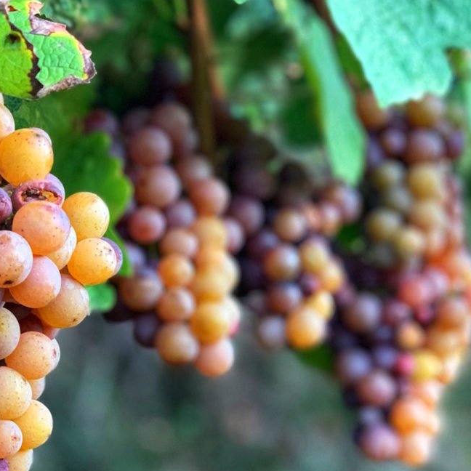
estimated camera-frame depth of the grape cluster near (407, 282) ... 51.9 centimeters
